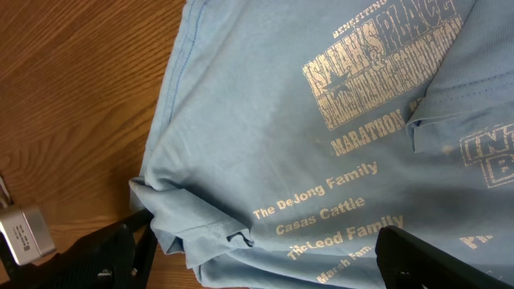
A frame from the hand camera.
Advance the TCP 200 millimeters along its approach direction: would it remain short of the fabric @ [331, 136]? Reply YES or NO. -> NO
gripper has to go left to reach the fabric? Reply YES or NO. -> NO
